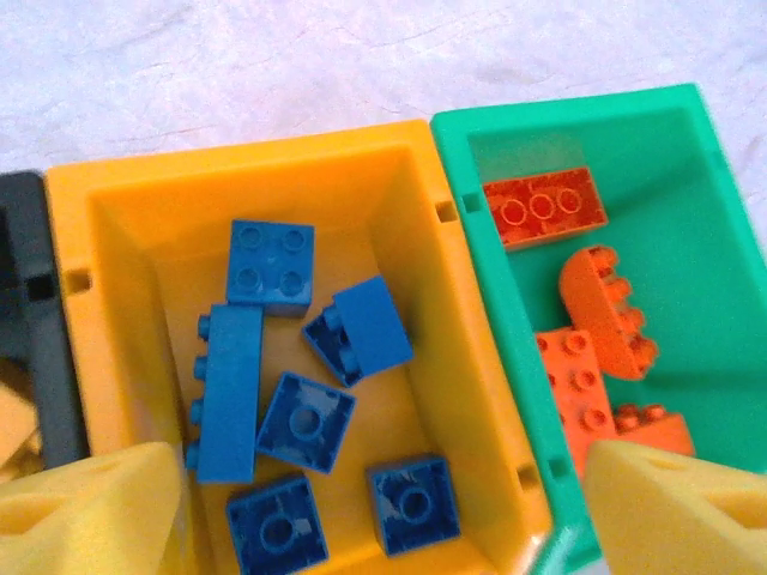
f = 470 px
Prompt: Along the direction of approach, how far does the black bin @ (24, 312) lie ahead of the tips in cm? Number only.
Response: 4.2

Prompt: In end-effector terms, how much left/right and up/down until the tool tip points at the yellow bin @ (241, 162) in cm? Number only. Use signs: + is left and down.
Response: (4.2, -4.4)

Prompt: How much more must the gripper move forward for its fingers to be level with the green bin @ (695, 216) in cm? Number only.
Response: 12.1

